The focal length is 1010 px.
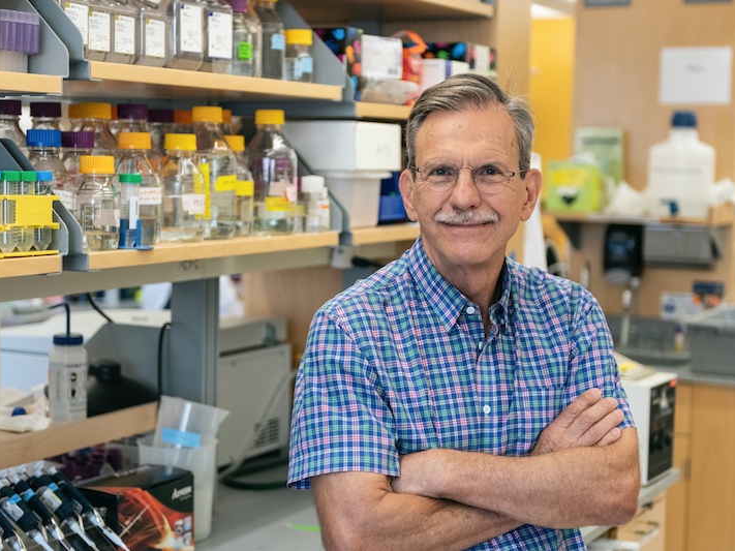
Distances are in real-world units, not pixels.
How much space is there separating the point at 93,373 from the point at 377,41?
1.13m

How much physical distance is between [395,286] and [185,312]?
3.09 ft

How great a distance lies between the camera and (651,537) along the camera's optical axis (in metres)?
2.99

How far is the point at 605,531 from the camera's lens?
2.75 metres

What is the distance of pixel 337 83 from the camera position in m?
2.42

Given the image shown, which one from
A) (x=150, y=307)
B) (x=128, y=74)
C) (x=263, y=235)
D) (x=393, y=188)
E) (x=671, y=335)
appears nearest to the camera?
(x=128, y=74)

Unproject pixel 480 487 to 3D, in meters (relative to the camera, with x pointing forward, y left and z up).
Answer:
(1.62, -0.18, -0.34)

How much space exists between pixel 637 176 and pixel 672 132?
11.6 inches

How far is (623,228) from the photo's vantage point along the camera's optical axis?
465 centimetres

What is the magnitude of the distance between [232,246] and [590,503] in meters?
0.87

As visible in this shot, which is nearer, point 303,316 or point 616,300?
point 303,316

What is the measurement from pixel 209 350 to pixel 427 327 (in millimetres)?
955

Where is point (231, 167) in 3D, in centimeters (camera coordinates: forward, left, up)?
(220, 30, 23)

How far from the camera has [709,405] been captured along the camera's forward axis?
13.3ft

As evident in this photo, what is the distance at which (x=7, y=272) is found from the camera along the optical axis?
1.59 meters

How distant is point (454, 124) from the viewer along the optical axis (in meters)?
1.73

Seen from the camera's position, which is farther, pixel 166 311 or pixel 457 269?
pixel 166 311

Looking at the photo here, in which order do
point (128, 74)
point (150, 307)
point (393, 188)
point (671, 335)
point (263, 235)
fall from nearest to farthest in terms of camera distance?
point (128, 74) → point (263, 235) → point (393, 188) → point (671, 335) → point (150, 307)

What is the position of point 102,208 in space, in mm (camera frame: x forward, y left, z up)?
(1820, 477, 121)

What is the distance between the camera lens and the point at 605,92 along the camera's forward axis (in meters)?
4.74

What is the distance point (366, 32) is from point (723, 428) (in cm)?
219

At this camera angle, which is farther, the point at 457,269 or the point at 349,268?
the point at 349,268

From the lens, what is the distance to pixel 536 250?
329 centimetres
